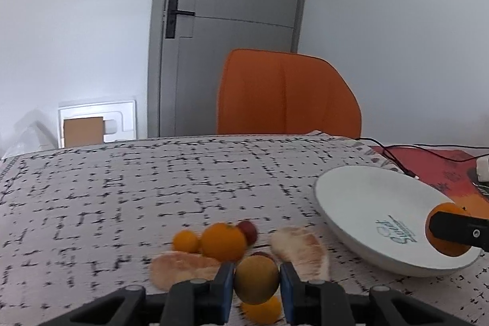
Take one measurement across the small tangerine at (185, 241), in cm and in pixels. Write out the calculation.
Actual span ≈ 2.4 cm
Edge pixels: (172, 241), (199, 241)
Apparent span = 199 - 172 = 27 px
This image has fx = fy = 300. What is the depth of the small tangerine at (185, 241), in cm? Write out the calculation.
Depth = focal length × actual span / apparent span = 300 × 2.4 / 27 = 26.7 cm
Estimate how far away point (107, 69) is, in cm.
135.7
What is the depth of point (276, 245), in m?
0.275
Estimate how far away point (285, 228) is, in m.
0.289
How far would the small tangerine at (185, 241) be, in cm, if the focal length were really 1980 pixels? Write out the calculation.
Depth = focal length × actual span / apparent span = 1980 × 2.4 / 27 = 176.0 cm
